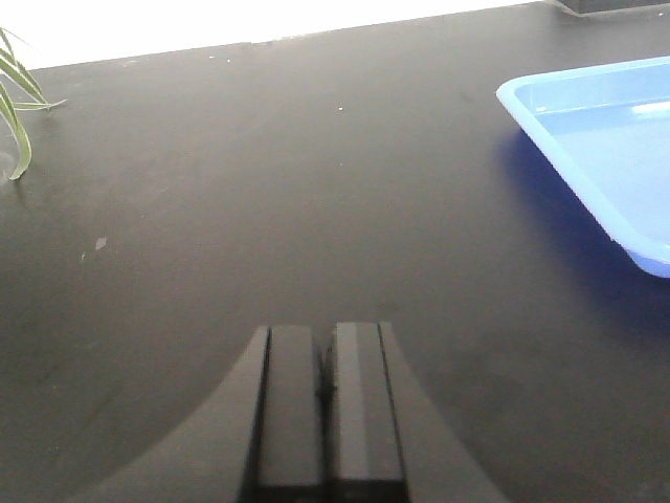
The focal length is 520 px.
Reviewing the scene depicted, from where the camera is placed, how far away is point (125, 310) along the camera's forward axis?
0.32m

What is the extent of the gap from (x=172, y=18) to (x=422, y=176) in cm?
54.5

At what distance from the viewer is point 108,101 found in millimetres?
629

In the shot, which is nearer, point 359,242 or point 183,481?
point 183,481

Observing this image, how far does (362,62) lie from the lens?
0.63 meters

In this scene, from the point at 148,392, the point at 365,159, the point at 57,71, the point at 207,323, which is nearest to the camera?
the point at 148,392

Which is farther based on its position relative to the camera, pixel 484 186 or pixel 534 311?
pixel 484 186

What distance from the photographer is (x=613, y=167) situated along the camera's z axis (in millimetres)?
377

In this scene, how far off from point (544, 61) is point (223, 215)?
0.40m

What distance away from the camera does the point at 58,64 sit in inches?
30.95

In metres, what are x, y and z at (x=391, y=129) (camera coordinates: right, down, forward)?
(0.062, -0.092, 0.475)

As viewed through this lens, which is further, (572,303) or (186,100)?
(186,100)

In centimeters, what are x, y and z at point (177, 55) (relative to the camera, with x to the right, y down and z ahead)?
(-20.9, -24.9, 73.8)

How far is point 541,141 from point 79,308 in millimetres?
323

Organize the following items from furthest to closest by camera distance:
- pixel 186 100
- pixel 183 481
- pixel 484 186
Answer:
pixel 186 100
pixel 484 186
pixel 183 481

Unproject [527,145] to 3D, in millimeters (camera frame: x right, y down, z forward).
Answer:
(163, -68, 417)

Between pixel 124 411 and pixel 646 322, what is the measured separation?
0.27 m

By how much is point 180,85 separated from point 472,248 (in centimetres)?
45.8

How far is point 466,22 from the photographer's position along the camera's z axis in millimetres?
710

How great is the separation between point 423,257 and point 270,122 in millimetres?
264

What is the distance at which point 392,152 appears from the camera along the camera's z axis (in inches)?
17.34

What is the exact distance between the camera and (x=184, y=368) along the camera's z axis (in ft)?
0.91

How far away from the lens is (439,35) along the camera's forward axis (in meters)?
0.68
